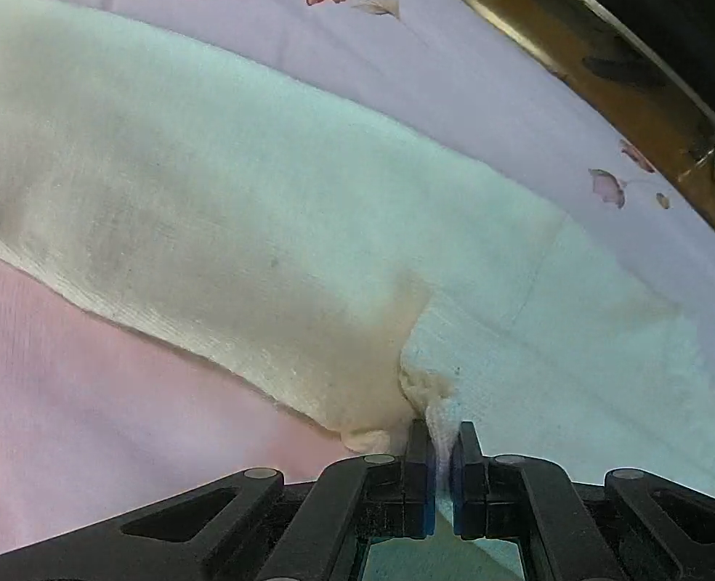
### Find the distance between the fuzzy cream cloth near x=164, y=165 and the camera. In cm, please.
17.3 centimeters.

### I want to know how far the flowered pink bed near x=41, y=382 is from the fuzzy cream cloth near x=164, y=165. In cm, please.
8.4 centimeters.

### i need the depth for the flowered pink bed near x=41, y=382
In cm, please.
12.1 centimeters.

